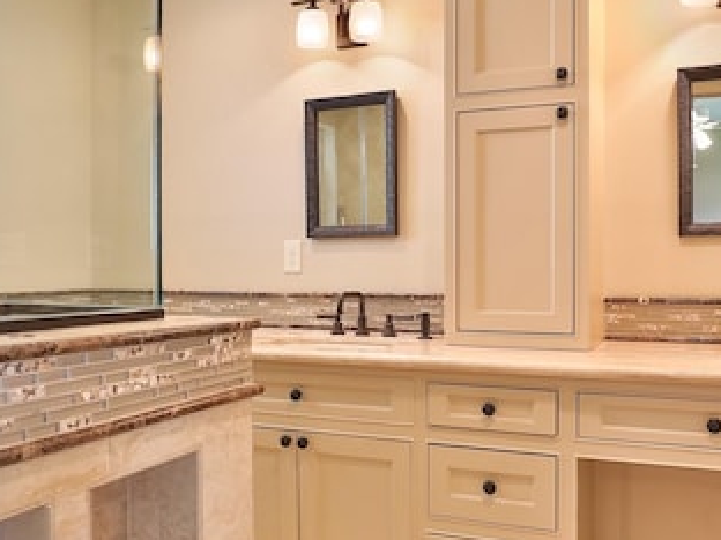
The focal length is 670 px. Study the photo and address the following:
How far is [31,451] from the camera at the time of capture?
89 cm

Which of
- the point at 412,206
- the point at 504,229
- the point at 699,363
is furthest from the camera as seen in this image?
the point at 412,206

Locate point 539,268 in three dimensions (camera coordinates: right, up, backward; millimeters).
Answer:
(578, 3, -2098)

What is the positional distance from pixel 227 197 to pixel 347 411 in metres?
1.33

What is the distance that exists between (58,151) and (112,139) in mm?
287

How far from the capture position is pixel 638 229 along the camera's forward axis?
2243 mm

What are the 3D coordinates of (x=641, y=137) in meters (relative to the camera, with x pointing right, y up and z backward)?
(0.97, 0.46, -2.23)

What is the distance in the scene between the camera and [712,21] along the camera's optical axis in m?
2.12

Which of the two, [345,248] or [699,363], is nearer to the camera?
[699,363]

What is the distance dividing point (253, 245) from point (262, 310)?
29 centimetres

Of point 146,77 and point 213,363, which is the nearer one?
point 213,363

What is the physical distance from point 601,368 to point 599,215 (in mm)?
640

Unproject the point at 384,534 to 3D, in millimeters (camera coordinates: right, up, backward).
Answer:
(82, -814, -2057)

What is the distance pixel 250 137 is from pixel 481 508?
186 centimetres

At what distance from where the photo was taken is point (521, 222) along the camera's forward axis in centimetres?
213

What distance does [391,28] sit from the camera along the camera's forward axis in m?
2.66

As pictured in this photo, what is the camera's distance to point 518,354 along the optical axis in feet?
6.62

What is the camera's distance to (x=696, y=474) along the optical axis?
2.12 meters

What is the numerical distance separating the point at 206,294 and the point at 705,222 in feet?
6.84

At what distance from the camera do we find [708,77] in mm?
2115

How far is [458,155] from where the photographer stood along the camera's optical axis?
2194mm

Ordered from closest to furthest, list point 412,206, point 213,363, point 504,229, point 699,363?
point 213,363, point 699,363, point 504,229, point 412,206

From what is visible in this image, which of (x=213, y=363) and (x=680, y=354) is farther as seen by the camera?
(x=680, y=354)
